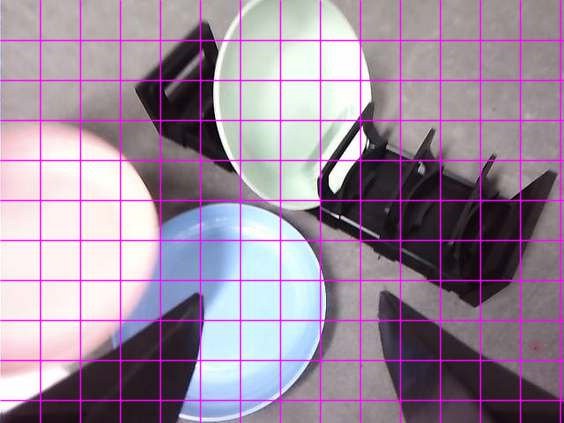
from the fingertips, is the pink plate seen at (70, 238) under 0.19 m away nope
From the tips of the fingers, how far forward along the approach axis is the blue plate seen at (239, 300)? 0.227 m
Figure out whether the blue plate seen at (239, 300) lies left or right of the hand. left
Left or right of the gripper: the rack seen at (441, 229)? right
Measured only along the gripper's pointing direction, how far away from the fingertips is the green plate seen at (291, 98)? 0.309 m
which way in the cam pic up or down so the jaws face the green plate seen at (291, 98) up
